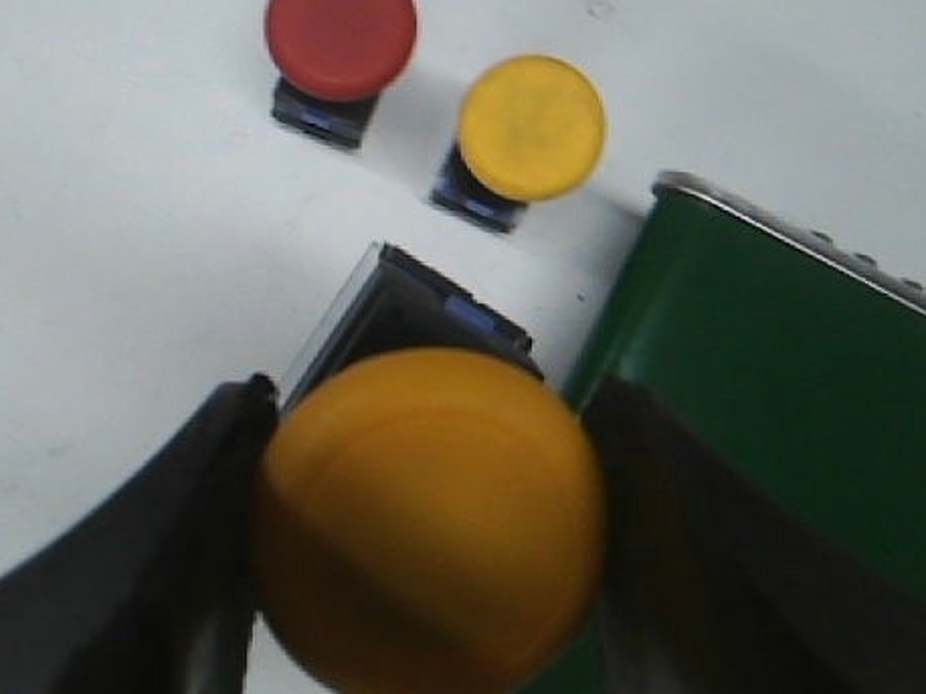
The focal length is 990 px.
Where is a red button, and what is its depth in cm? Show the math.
Location: (340, 11)
Edge pixels: (265, 27), (415, 27)
Span in pixels = 415 - 265 = 150 px
Real span ≈ 3.7 cm
Depth = focal length * real span / span in pixels = 990 * 3.7 / 150 = 24.4 cm
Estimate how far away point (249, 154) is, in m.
0.317
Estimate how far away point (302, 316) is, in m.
0.313
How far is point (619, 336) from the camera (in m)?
0.254
